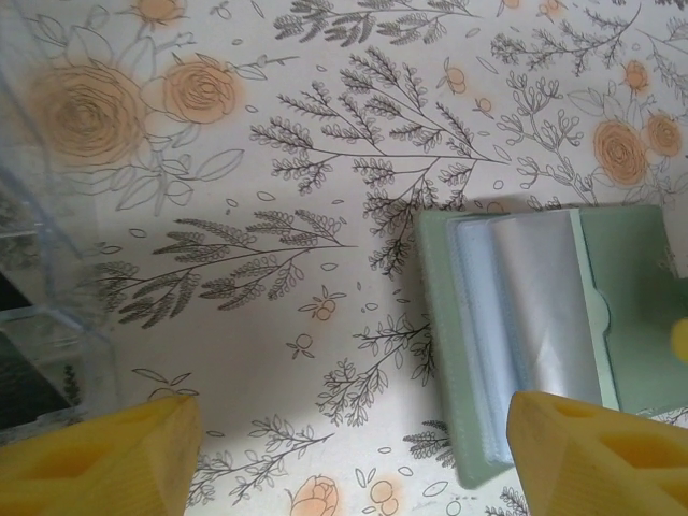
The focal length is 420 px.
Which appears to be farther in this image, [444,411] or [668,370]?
[668,370]

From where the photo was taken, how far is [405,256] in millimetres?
179

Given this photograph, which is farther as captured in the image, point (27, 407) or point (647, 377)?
point (647, 377)

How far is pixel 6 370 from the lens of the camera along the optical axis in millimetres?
100

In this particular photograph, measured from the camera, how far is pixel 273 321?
0.16 metres

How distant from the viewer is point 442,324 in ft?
0.53

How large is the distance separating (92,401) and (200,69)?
127 millimetres

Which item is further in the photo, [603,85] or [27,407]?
[603,85]

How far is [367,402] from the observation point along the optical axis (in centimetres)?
16.2

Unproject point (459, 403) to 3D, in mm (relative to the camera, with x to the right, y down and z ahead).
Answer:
(42, 55, 157)

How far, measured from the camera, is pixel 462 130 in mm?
200

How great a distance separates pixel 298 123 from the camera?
174 mm

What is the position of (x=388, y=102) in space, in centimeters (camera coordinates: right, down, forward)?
(1.9, -7.1, 18.9)

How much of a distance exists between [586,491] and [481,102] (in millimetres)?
184

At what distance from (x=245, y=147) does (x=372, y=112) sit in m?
0.06

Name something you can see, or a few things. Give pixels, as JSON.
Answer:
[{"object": "rack", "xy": [42, 312]}]

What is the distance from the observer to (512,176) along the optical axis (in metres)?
0.20

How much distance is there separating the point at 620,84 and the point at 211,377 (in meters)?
0.27
